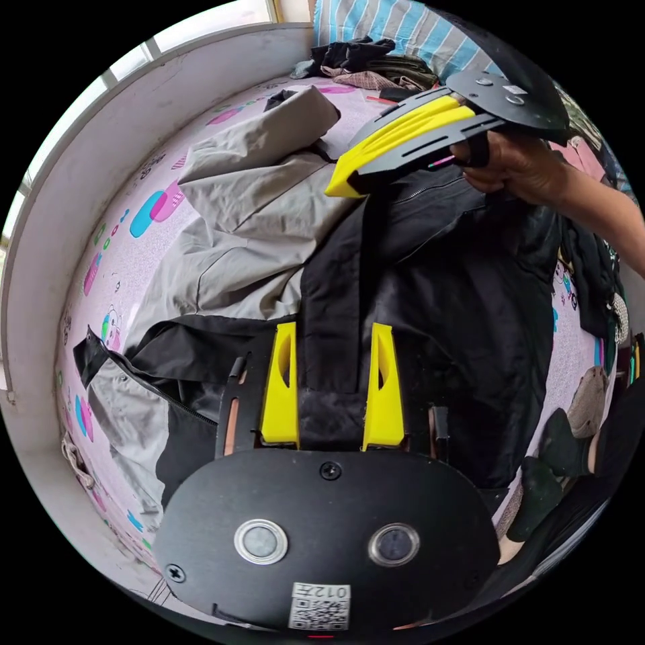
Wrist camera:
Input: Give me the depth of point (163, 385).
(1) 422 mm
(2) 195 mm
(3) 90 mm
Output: (2)
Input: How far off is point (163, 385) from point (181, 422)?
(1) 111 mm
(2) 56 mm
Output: (2)
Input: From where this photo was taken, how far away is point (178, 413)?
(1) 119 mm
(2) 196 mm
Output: (2)
